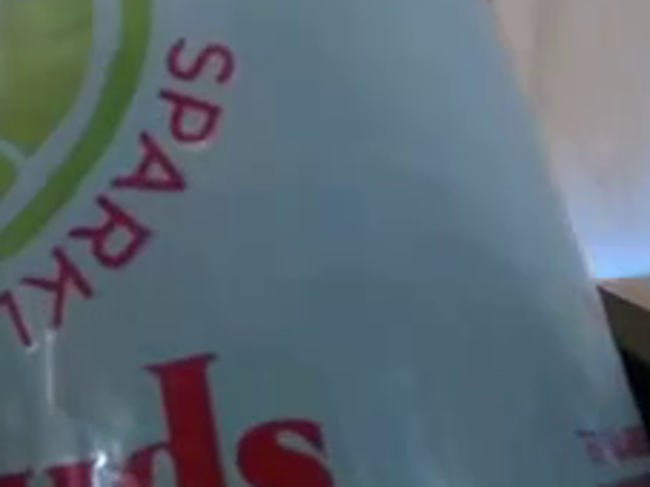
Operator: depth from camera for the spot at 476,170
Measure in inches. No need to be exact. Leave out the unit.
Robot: 3
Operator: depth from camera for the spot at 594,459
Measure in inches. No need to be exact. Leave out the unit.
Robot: 3
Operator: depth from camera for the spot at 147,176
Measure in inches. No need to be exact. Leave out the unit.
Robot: 2
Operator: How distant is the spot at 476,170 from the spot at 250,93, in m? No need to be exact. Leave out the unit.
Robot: 0.02
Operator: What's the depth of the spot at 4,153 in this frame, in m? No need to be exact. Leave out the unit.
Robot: 0.06
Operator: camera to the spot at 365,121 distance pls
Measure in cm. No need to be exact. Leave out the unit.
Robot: 6
